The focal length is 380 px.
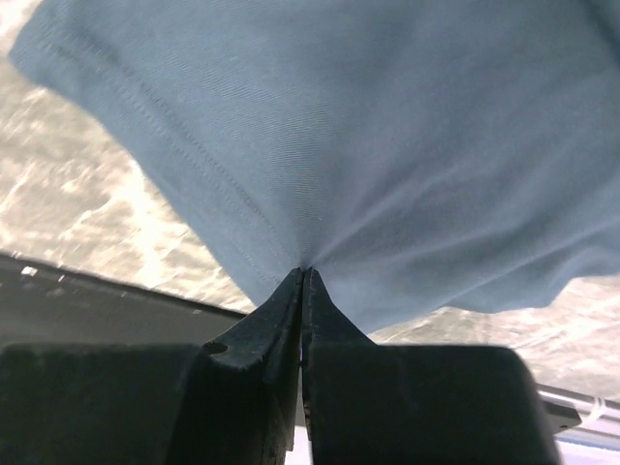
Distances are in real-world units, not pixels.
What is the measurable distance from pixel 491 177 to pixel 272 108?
8.8 centimetres

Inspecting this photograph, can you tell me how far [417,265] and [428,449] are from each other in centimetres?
15.4

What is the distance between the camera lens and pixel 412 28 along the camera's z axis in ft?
0.361

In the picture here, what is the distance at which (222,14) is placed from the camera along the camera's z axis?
0.347 ft

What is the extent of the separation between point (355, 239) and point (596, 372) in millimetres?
228

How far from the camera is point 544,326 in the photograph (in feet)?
0.727

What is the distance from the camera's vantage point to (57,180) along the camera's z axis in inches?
5.60

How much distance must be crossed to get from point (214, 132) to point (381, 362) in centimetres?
11.8

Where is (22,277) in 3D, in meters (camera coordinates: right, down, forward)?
(-0.140, 0.022, 0.178)

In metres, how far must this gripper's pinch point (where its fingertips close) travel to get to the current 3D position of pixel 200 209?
0.051

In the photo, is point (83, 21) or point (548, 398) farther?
point (548, 398)

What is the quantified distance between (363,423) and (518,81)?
0.129 meters

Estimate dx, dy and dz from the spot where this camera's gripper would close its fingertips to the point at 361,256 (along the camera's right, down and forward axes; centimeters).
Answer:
(2.5, -0.7, 2.2)

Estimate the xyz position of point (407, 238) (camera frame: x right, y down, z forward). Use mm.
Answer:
(39, 4, 165)

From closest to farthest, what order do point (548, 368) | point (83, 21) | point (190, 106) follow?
point (83, 21) < point (190, 106) < point (548, 368)

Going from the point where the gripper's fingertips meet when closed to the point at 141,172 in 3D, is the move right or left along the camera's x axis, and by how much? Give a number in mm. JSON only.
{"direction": "left", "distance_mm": 60}

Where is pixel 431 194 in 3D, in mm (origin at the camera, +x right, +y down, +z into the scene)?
(46, -15, 153)

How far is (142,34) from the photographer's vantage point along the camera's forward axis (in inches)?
4.26

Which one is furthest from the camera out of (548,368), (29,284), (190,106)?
(548,368)

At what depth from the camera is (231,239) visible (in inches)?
6.56

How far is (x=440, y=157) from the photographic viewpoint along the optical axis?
0.468 feet

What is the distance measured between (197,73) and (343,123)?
0.050m

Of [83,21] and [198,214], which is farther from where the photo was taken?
[198,214]

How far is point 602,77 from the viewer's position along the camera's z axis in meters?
0.121

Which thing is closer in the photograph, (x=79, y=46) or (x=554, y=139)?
(x=79, y=46)

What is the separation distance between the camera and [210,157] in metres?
0.140

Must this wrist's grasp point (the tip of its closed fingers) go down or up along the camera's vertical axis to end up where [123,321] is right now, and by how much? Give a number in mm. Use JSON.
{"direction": "down", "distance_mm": 30}
